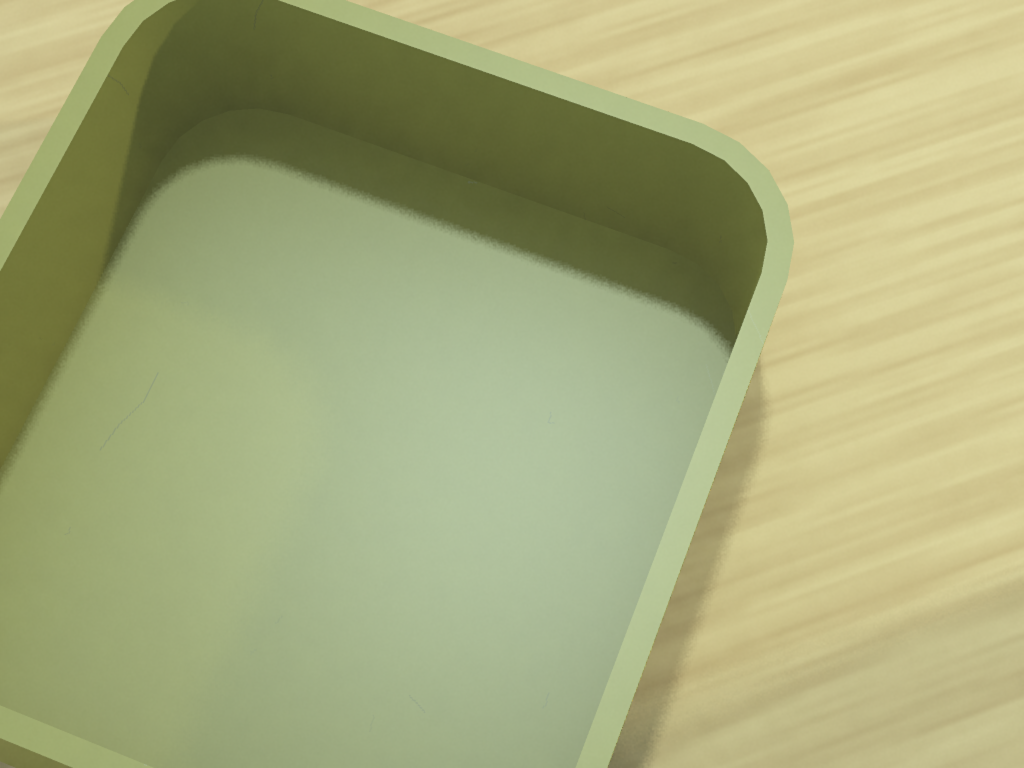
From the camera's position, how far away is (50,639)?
1.290 feet

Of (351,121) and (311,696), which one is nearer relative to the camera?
(311,696)

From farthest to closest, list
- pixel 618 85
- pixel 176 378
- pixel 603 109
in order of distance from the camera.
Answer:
1. pixel 618 85
2. pixel 176 378
3. pixel 603 109

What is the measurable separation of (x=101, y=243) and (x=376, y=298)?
0.063 meters

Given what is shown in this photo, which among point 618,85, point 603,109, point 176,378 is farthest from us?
point 618,85

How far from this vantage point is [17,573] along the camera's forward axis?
1.307 feet

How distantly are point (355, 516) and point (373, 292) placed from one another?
0.054 meters

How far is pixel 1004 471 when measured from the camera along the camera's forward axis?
1.356ft

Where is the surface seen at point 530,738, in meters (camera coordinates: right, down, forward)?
(0.004, 0.074, 0.387)

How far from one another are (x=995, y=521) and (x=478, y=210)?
0.137 meters

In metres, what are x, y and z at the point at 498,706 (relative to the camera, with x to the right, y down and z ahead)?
(-0.003, 0.068, 0.389)

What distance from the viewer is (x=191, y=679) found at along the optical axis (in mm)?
390

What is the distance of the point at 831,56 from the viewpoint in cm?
45.3

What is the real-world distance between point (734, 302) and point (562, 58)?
7.9 centimetres

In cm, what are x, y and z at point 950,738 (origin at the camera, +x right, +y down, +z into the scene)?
(9.3, 7.5, 39.1)

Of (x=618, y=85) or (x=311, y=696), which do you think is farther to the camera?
(x=618, y=85)

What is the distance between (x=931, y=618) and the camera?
40.1 cm

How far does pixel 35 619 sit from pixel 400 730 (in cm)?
8.2

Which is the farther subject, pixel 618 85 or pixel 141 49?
pixel 618 85

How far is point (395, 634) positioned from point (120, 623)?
59mm

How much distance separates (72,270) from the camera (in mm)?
406

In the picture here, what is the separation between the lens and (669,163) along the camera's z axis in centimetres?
39.3

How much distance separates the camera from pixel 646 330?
422mm
